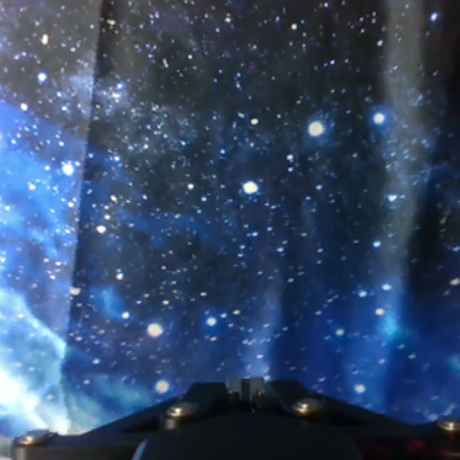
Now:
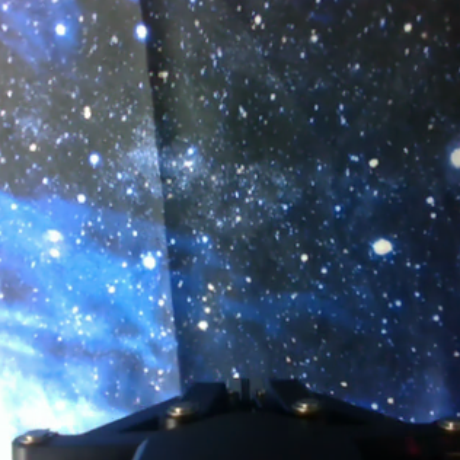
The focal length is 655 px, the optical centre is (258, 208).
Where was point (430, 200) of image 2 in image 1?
[289, 157]
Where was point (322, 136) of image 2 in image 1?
[220, 93]
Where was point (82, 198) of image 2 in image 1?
[24, 107]
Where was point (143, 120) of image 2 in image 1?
[87, 53]
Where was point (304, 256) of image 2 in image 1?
[191, 185]
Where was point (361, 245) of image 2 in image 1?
[235, 183]
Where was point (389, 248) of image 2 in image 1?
[255, 189]
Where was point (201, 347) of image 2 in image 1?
[96, 247]
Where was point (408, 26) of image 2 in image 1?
[294, 26]
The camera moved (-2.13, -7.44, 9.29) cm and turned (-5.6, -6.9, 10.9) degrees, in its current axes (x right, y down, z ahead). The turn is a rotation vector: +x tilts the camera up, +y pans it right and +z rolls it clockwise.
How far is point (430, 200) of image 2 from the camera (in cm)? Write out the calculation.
Same point in image 1: (289, 157)
Lens distortion: small
Without the rotation = (289, 157) rotated by (5.6, 6.9, -10.9) degrees = (353, 78)
Disparity in y = 78 − 200 = -122 px
Pixels from centre = 78 − 208 = -130 px
Depth = (focal length × move down − pixels from centre × move ahead) ÷ disparity = (655 × (-7.44) − (-130) × 9.29) ÷ (-122) = (-4873.2 − (-1207.7)) ÷ (-122) = -3665.5 ÷ (-122) = 30.0 cm
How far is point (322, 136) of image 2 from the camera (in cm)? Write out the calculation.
Same point in image 1: (220, 93)
Lens distortion: small
Without the rotation = (220, 93) rotated by (5.6, 6.9, -10.9) degrees = (271, 28)
Disparity in y = 28 − 136 = -108 px
Pixels from centre = 28 − 208 = -180 px
Depth = (focal length × move down − pixels from centre × move ahead) ÷ disparity = (655 × (-7.44) − (-180) × 9.29) ÷ (-108) = (-4873.2 − (-1672.2)) ÷ (-108) = -3201 ÷ (-108) = 29.6 cm
